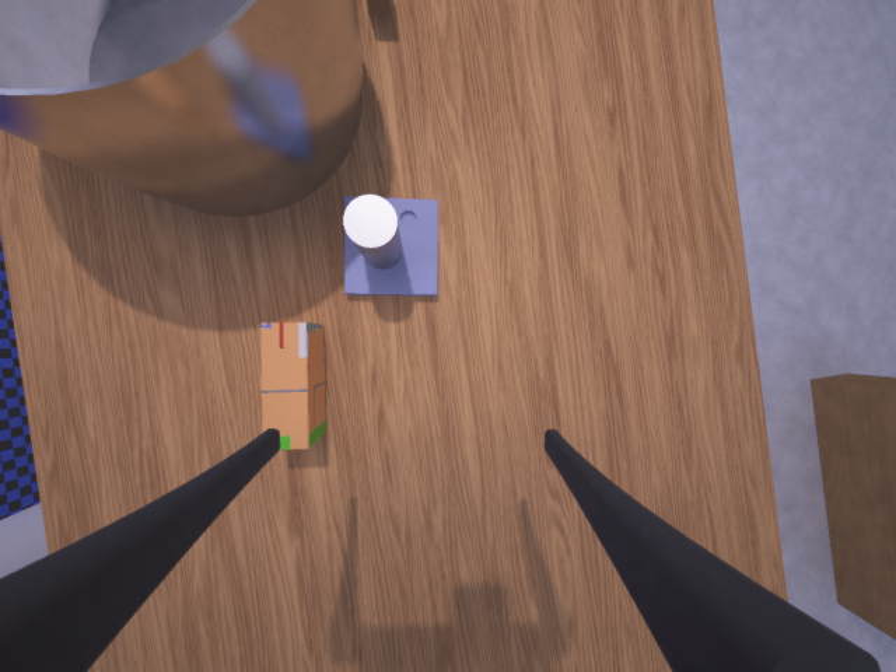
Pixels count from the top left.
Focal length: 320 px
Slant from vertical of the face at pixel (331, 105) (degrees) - 3 deg
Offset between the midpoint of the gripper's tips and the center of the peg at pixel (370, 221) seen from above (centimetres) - 11.1 centimetres
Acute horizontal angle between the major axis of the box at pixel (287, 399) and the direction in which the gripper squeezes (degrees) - 88 deg
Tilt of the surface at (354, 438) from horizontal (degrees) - 0 deg
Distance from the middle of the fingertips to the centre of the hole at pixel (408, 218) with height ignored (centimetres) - 13.2 centimetres
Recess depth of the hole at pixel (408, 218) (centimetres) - 0.4 centimetres
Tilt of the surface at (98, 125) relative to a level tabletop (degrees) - 90 deg
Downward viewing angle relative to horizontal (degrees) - 85 deg
